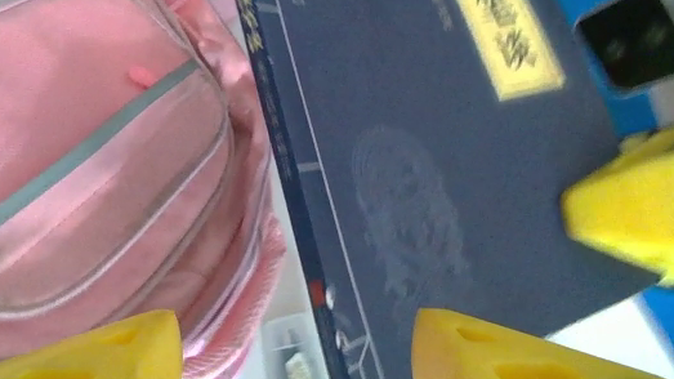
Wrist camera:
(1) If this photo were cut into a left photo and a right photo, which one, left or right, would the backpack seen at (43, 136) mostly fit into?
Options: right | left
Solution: left
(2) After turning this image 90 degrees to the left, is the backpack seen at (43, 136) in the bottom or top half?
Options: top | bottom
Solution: bottom
